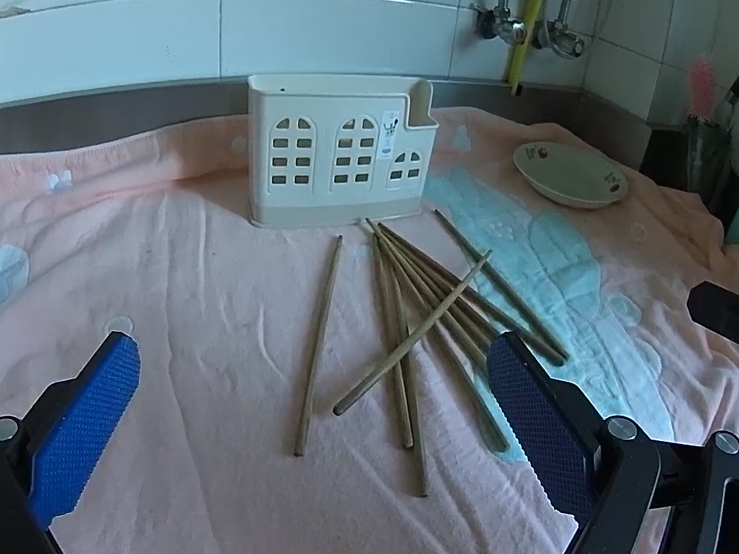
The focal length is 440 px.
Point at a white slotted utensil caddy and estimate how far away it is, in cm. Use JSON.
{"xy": [339, 147], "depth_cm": 40.8}
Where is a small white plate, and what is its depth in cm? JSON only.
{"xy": [570, 176], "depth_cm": 57.6}
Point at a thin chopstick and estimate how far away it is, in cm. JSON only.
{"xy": [327, 291], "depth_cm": 36.0}
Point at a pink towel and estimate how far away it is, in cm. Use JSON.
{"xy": [221, 549], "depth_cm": 17.7}
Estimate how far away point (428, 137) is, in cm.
43.6
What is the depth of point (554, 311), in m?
0.350
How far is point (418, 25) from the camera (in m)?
0.545
